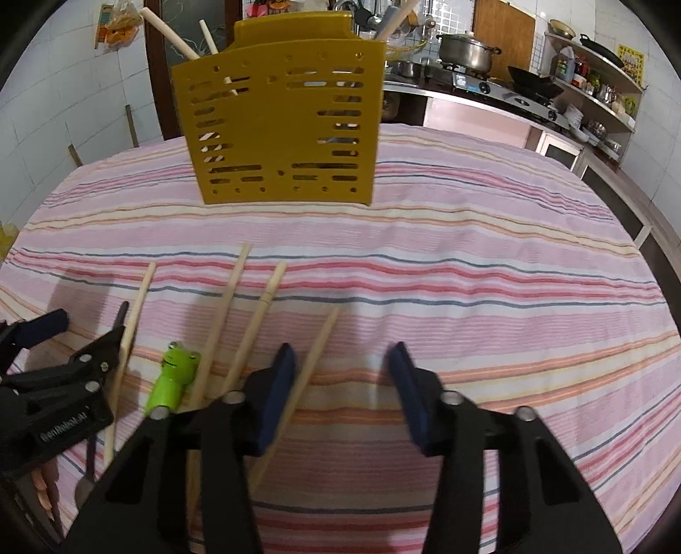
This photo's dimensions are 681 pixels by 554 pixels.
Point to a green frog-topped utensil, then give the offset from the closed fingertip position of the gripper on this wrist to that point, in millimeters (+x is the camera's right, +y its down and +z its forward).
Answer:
(172, 377), offset (-82, 10, -28)

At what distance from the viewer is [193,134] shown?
15.8cm

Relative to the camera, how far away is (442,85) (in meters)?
0.83

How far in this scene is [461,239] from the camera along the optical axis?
17.7 centimetres

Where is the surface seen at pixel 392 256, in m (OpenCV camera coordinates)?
(0.032, -0.015, 0.165)

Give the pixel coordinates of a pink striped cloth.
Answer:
[489, 264]

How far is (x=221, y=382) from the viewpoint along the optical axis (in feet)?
0.36

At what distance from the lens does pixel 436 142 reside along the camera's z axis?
0.949 ft

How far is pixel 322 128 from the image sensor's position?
16.3 centimetres

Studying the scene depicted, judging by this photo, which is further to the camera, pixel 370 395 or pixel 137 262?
pixel 137 262

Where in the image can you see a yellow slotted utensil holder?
[281,128]

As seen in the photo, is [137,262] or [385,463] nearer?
[385,463]

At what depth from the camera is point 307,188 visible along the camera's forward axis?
0.658ft

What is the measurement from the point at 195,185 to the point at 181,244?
3.66 inches

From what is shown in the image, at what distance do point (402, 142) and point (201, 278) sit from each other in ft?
0.87

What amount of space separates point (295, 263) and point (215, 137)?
4.79 inches

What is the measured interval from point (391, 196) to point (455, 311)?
0.382ft

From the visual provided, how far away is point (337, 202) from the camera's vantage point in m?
0.21

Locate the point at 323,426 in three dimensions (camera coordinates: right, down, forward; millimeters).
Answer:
(-8, 64, 102)

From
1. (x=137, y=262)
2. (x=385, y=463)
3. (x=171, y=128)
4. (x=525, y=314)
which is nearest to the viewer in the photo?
(x=385, y=463)
